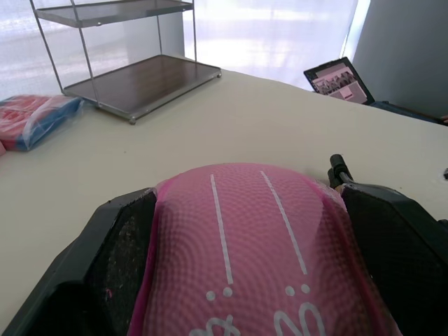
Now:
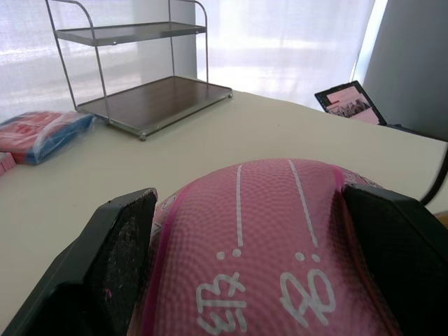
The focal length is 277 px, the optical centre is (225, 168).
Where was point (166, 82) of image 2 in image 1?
[153, 61]
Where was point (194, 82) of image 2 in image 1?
[182, 62]
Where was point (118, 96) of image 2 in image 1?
[105, 78]
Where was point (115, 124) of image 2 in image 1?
[104, 107]
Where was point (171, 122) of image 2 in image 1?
[160, 105]
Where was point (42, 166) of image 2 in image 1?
[33, 153]
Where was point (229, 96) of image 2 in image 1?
[218, 76]
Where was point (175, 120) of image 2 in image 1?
[164, 103]
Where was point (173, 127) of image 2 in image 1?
[162, 109]
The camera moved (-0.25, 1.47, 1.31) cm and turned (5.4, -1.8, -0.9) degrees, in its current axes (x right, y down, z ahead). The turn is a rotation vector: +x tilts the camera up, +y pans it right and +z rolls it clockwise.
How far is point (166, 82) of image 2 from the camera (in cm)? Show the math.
Match in image 1: (153, 61)
Lens distortion: small
With the camera's turn undone = (153, 61) rotated by (-5.4, 1.8, 0.9) degrees = (166, 90)
Shift in y = 90 − 82 = 8 px, too small to triangulate
Estimated depth ≈ 72.1 cm
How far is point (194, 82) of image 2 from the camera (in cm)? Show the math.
Match in image 1: (182, 62)
Lens distortion: small
With the camera's turn undone = (182, 62) rotated by (-5.4, 1.8, 0.9) degrees = (193, 91)
Shift in y = 91 − 82 = 9 px, too small to triangulate
Estimated depth ≈ 72.5 cm
